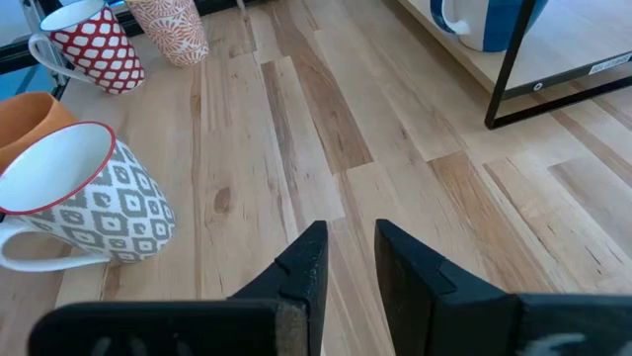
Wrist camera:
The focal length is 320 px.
From the camera's view, can you rule out the grey-patterned white mug @ (82, 194) being to the left of the blue mug @ (484, 26)?
=> No.
If the blue mug @ (484, 26) were shoved to the left across the picture, would it head toward the middle or the edge?
=> The middle.
Which way, right or left, should a helper shove the white handle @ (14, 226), as seen by the camera, so the gap between it and the gripper grows?
=> Left.
